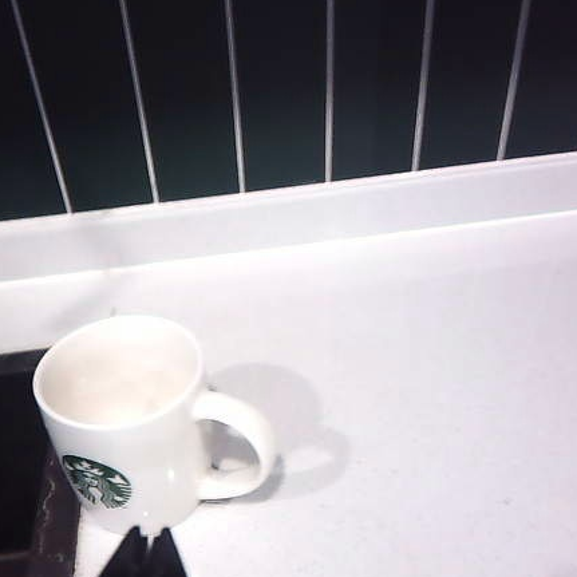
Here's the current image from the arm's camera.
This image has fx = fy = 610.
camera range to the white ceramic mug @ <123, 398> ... 0.353 m.
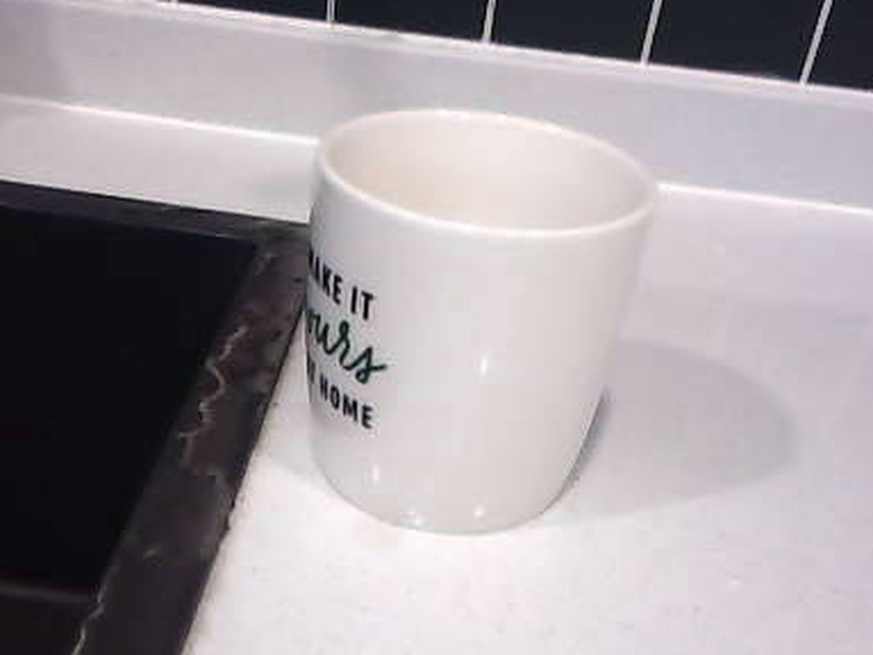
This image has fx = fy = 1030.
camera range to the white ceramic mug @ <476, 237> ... 0.230 m.
